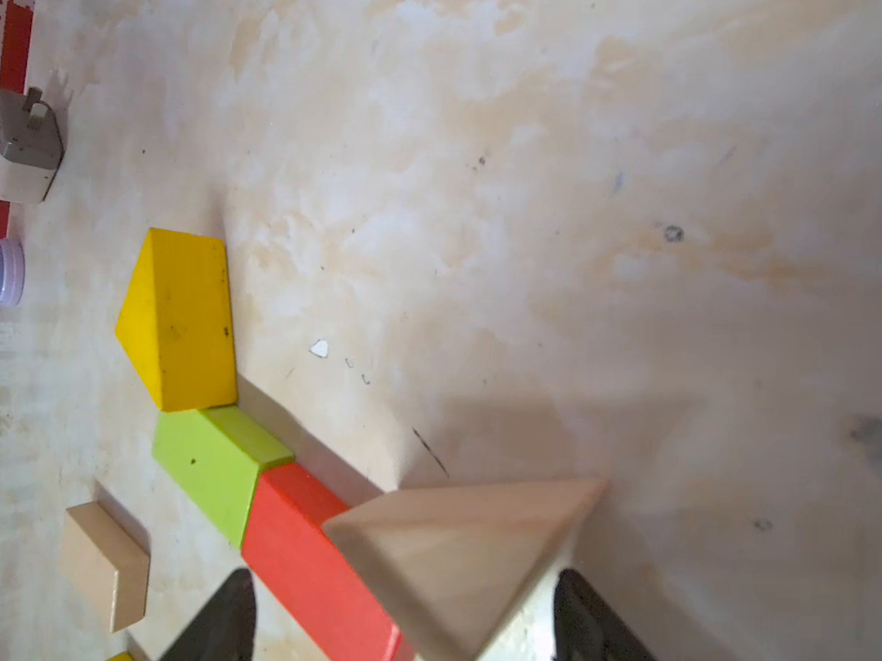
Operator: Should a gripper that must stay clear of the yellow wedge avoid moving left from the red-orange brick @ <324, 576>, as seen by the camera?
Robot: Yes.
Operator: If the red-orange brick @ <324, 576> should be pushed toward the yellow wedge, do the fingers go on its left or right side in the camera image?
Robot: Right.
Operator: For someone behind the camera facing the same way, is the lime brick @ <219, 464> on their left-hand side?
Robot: Yes.
